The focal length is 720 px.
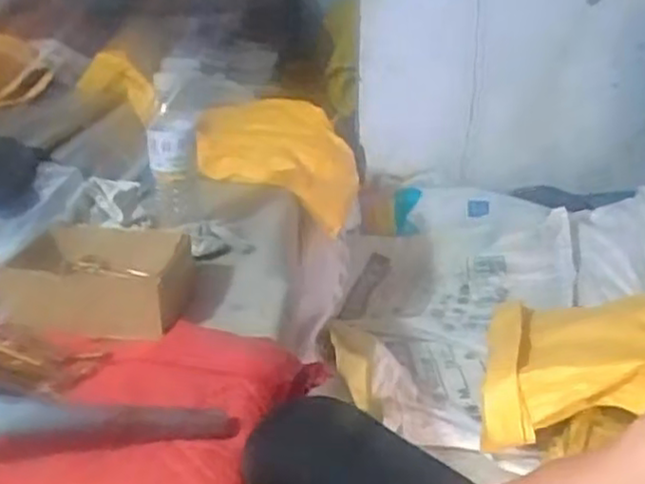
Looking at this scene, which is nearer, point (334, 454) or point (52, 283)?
point (334, 454)

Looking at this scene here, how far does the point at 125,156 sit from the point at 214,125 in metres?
0.281

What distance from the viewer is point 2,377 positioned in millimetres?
622

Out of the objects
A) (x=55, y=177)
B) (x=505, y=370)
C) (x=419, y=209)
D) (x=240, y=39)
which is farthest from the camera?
(x=240, y=39)

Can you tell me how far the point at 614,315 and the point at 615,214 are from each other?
0.553m

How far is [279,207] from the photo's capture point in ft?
3.797

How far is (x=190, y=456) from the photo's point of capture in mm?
545

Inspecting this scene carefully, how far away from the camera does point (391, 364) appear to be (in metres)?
1.327

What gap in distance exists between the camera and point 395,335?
1.565 metres

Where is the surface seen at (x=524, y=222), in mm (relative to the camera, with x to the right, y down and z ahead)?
(479, -47, 1739)

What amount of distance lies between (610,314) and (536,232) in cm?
48.1

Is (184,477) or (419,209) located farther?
(419,209)

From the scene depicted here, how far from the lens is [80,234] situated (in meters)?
0.823

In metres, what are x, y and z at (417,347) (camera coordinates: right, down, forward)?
(0.194, 0.217, 1.486)

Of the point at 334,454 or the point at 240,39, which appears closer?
the point at 334,454

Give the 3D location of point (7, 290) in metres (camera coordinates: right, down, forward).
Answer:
(-0.320, 0.049, 0.710)

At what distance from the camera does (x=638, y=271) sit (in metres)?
1.605

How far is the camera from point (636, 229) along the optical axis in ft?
5.386

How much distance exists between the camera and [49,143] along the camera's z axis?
127.2 cm

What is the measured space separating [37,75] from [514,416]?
962 mm

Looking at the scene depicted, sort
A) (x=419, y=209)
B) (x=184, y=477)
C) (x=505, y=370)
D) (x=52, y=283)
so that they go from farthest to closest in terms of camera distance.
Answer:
(x=419, y=209) > (x=505, y=370) > (x=52, y=283) > (x=184, y=477)

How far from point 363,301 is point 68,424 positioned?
44.47 inches

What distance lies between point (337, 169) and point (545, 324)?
0.465 meters
